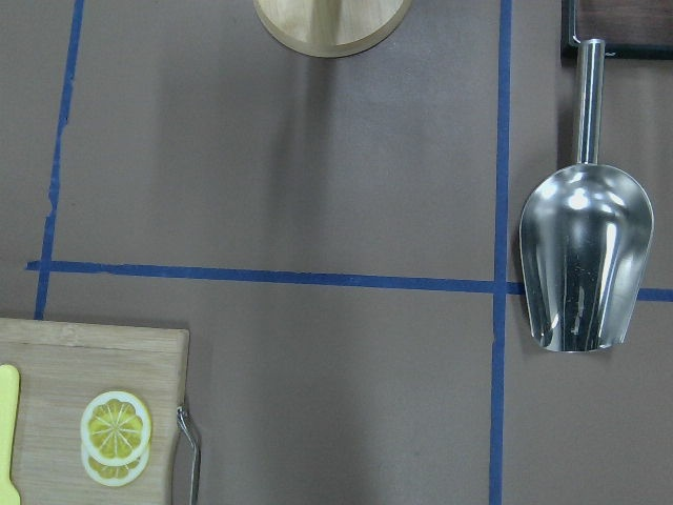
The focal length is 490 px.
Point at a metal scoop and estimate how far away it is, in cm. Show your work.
Position in the image: (587, 221)
Endpoints: (586, 41), (586, 350)
Size in pixels = 350 - 41 = 309 px
True size ≈ 23.7 cm
Depth = focal length × true size / size in pixels = 490 × 23.7 / 309 = 37.6 cm
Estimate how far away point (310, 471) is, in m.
0.401
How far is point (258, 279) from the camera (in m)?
0.421
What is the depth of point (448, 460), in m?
0.393
